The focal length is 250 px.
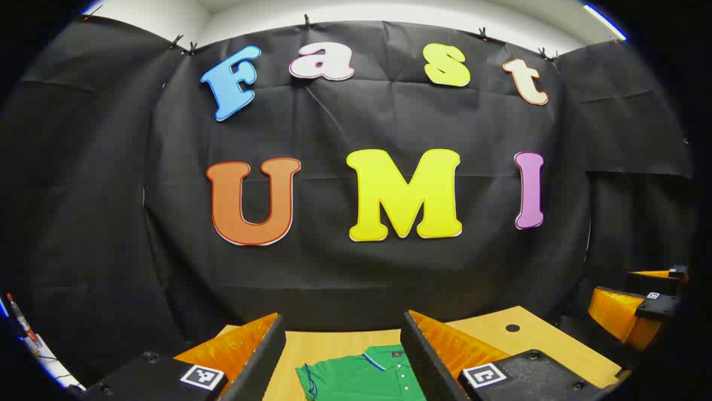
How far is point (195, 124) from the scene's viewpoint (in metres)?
0.66

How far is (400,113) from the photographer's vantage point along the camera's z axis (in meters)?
0.71

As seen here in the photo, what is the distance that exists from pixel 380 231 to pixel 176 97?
2.934ft

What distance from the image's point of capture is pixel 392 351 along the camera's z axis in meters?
0.53

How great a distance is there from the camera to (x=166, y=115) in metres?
0.60

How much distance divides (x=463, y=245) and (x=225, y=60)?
1.13m

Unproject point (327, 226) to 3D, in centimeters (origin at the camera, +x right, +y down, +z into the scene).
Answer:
(-8.1, 8.2, 67.2)

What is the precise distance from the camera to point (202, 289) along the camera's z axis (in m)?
0.64

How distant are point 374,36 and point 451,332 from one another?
102.5 cm

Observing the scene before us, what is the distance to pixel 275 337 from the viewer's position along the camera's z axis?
11.4cm

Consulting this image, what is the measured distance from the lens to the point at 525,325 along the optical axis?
555 millimetres

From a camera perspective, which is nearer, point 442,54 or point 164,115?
point 164,115

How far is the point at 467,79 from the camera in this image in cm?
72.4

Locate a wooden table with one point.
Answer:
(550,343)

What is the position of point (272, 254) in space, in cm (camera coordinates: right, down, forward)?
(-24.6, 17.8, 66.1)

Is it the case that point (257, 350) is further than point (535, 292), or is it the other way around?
point (535, 292)

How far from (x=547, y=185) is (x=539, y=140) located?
192 mm

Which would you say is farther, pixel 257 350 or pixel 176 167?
pixel 176 167
